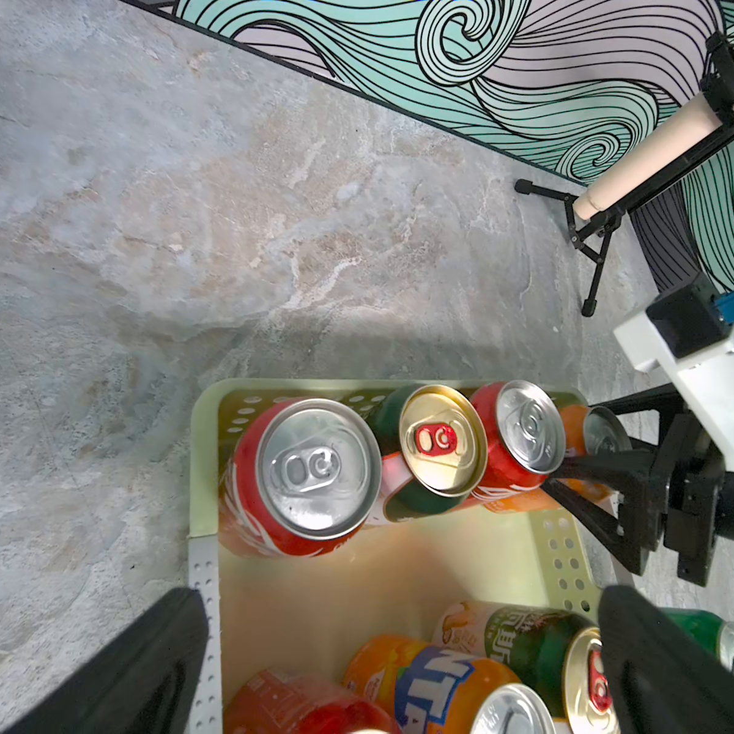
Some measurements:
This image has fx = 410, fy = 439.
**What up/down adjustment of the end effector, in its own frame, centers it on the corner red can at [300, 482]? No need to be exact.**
You'd move 0.02 m down.

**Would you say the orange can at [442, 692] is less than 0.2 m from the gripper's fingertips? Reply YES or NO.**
YES

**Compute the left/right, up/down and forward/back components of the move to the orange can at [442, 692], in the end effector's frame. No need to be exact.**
Shift 0.02 m right, 0.11 m down and 0.04 m forward.

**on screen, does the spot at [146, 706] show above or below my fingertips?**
The spot at [146, 706] appears below the fingertips in the camera image.

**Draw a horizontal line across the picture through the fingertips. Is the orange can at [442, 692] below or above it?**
In the picture, the orange can at [442, 692] is below the fingertips.

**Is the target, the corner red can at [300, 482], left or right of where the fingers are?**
For the corner red can at [300, 482], it's left.

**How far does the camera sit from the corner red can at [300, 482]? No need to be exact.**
Somewhere near 0.16 m.

